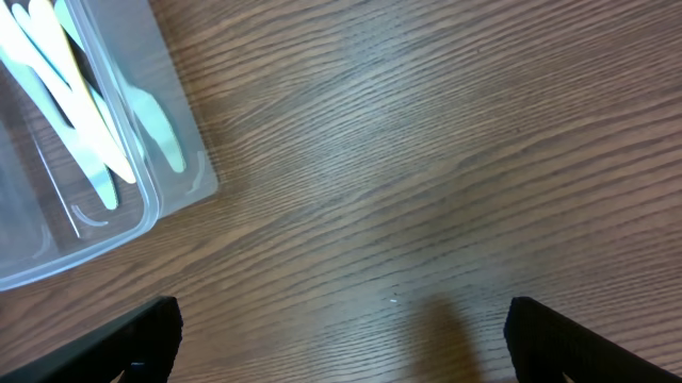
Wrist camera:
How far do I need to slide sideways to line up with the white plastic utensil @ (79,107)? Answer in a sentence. Compared with the fingertips, the white plastic utensil @ (79,107) sits off to the side by 225 mm left.
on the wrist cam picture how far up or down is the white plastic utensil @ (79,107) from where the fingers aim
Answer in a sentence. Looking through the wrist camera, the vertical separation between the gripper's forward line and the white plastic utensil @ (79,107) is 13 mm up.
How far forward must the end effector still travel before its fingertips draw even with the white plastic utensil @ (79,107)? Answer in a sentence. Moving straight along its axis, the tool tip reaches the level of the white plastic utensil @ (79,107) after 226 mm.
